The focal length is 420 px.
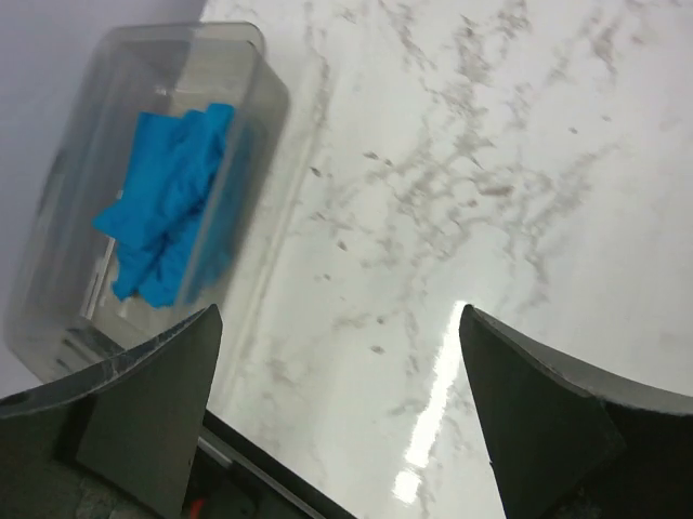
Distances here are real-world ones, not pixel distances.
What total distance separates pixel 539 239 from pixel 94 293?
1.880 ft

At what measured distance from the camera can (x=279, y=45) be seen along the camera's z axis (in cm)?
50.0

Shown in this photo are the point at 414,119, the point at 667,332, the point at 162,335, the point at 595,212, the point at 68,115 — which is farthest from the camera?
the point at 68,115

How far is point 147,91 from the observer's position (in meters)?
0.583

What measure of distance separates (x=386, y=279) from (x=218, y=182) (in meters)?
0.184

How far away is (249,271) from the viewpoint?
0.462 meters

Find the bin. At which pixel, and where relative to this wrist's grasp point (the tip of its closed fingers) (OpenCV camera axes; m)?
[255, 88], offset (-0.082, -0.183, 0.248)

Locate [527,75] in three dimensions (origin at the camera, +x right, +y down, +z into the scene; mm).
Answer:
(152, -154, 348)

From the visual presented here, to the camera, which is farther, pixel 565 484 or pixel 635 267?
pixel 635 267

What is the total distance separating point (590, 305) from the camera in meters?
0.298

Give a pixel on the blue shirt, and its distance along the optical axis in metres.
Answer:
(168, 199), 0.461 metres

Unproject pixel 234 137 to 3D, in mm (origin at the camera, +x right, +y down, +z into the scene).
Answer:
(-104, -116, 399)

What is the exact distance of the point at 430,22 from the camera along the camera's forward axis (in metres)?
0.404

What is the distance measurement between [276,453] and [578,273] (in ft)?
1.023

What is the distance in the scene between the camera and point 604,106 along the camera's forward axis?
1.035 feet

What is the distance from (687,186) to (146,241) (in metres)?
0.494

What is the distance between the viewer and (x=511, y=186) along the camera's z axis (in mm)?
340

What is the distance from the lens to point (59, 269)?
0.565m

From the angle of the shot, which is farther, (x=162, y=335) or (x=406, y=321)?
(x=406, y=321)
